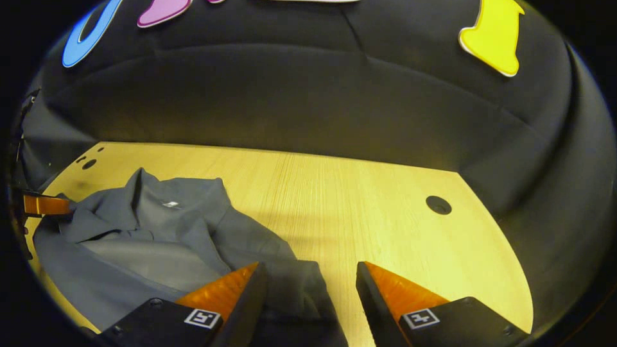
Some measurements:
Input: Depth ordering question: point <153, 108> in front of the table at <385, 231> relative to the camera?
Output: No.
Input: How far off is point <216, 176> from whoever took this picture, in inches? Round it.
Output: Looks like 13in.
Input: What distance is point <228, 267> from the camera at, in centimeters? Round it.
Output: Its depth is about 18cm.
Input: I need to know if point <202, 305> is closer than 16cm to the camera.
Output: Yes.
